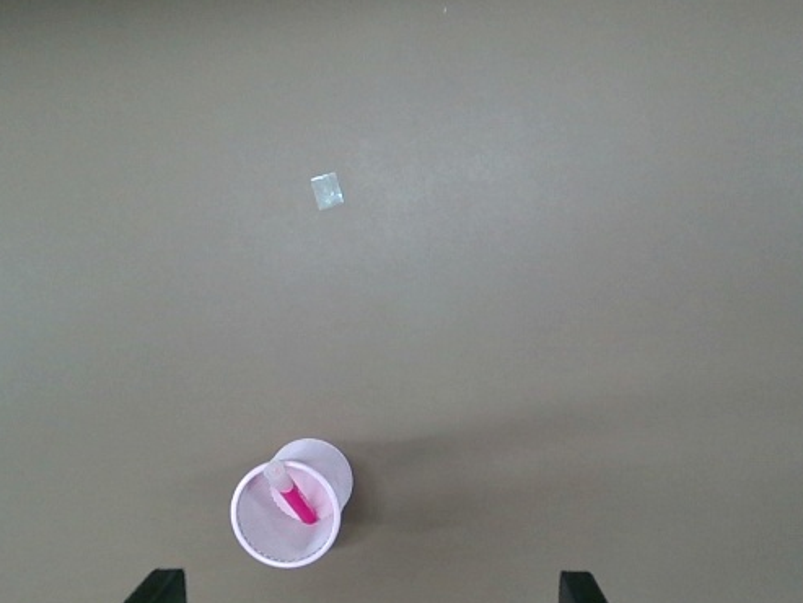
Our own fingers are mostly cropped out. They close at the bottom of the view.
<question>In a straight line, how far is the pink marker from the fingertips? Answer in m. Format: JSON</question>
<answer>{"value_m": 0.362}</answer>
